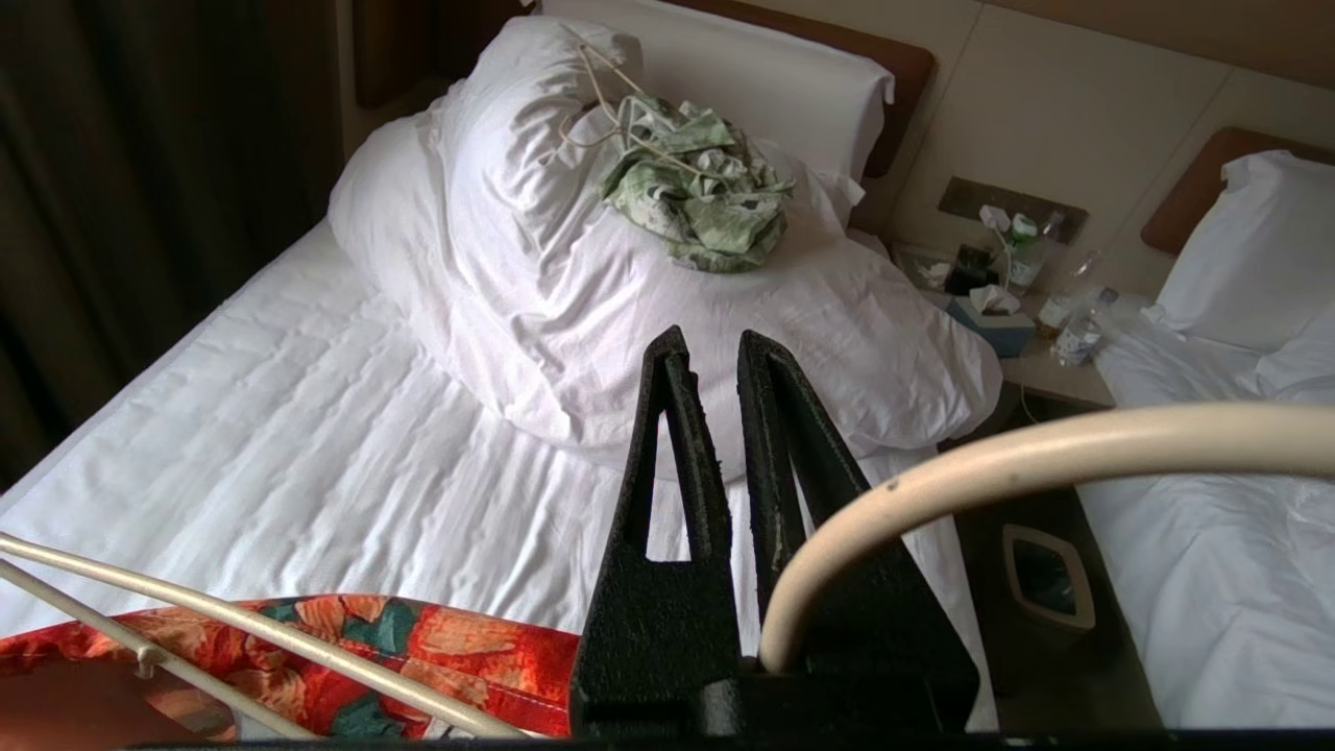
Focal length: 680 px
width of the pale green garment in scene	281 mm.
camera-nearest of the pale green garment and the tissue box	The pale green garment.
